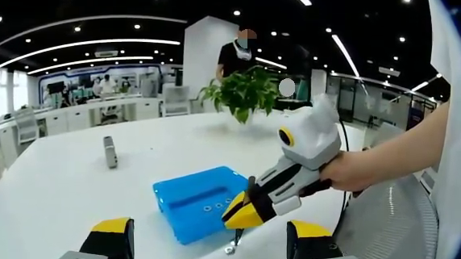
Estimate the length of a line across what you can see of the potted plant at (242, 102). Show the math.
Actual size ≈ 23.3 cm
Edges: (233, 73), (248, 120)
Size in the image = √((248 - 233)² + (120 - 73)²) = 49 px
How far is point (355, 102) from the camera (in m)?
3.839
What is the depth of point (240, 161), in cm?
52.2
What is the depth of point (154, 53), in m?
4.683
